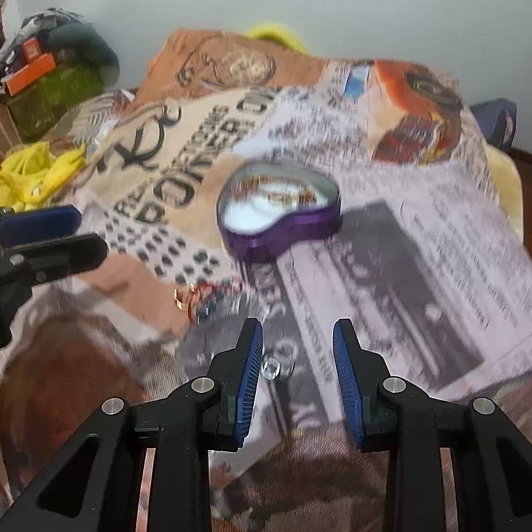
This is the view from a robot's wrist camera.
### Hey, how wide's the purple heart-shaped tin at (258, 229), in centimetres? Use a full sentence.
To fit around the purple heart-shaped tin at (258, 229), the fingers should spread 9.6 centimetres.

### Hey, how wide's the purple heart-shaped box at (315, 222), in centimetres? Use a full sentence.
To fit around the purple heart-shaped box at (315, 222), the fingers should spread 9.6 centimetres.

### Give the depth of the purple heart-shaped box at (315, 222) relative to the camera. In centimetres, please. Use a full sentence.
The depth of the purple heart-shaped box at (315, 222) is 22.8 centimetres.

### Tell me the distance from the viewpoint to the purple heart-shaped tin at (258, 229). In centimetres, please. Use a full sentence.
Looking through the camera, the purple heart-shaped tin at (258, 229) is about 20.9 centimetres away.

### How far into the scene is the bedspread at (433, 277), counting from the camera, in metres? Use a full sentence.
The z-distance from the camera to the bedspread at (433, 277) is 0.209 metres.

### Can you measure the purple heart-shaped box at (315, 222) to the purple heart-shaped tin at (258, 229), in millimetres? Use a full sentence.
Measured in 3D, the distance from the purple heart-shaped box at (315, 222) to the purple heart-shaped tin at (258, 229) is 46 millimetres.

